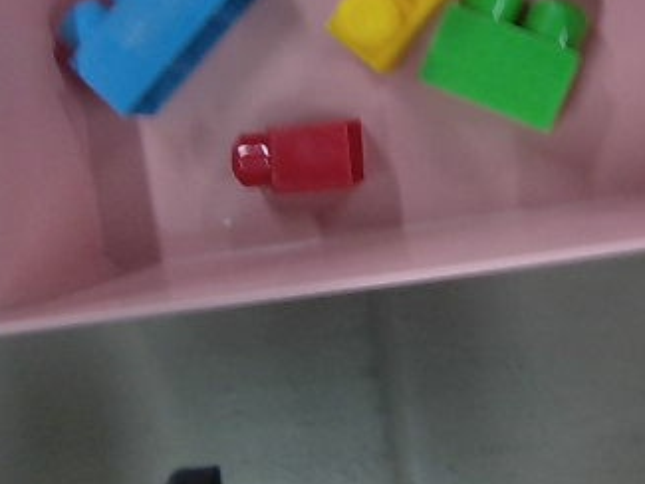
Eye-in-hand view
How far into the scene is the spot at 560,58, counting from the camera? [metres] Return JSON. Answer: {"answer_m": 0.376}
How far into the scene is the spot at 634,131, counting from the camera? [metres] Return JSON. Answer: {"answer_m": 0.405}
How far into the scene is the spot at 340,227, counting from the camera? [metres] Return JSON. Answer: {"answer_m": 0.446}
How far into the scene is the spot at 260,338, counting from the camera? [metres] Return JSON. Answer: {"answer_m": 0.464}
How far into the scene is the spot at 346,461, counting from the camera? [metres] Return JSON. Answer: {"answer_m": 0.463}
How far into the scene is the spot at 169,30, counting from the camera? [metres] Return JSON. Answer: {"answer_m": 0.413}
